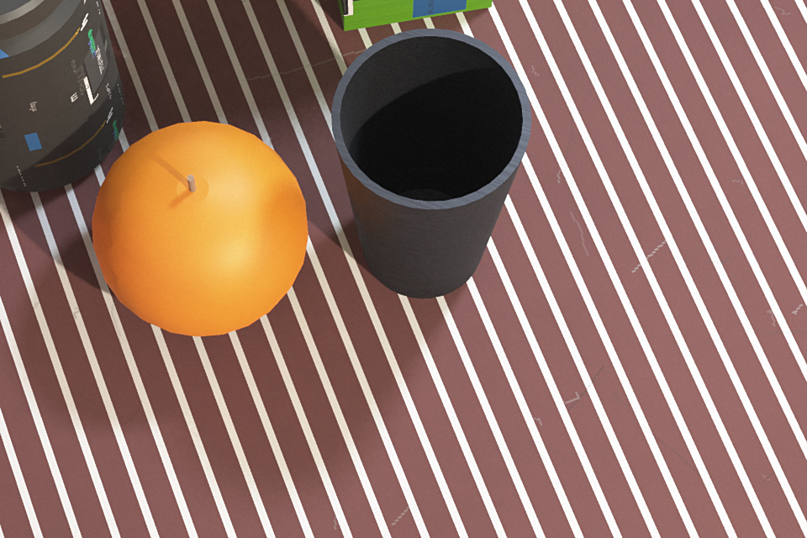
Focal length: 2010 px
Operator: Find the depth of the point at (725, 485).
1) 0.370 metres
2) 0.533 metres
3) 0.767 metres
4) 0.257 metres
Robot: 3
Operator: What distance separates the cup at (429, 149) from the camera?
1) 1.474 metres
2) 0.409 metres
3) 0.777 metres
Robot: 3
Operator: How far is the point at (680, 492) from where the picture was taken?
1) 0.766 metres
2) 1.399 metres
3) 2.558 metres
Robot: 1
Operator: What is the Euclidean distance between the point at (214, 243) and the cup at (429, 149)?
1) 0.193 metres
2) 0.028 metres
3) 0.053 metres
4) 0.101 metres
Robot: 4
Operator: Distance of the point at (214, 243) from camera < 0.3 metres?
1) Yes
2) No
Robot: 2
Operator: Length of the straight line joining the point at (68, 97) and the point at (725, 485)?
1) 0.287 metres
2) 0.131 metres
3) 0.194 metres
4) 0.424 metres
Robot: 1
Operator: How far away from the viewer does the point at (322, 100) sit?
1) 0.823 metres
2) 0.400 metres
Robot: 1
